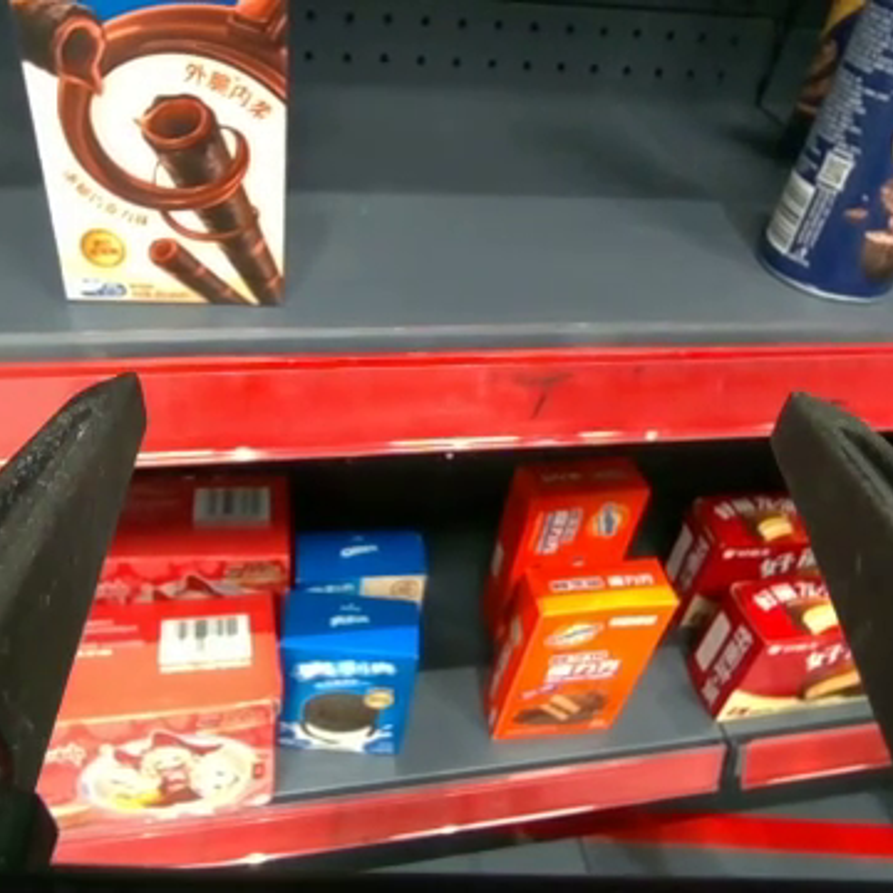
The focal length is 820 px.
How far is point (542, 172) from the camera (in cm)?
45.4
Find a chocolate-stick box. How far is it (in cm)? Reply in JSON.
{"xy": [152, 152], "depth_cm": 27.9}
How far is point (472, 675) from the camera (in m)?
0.694
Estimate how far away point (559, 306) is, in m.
0.350
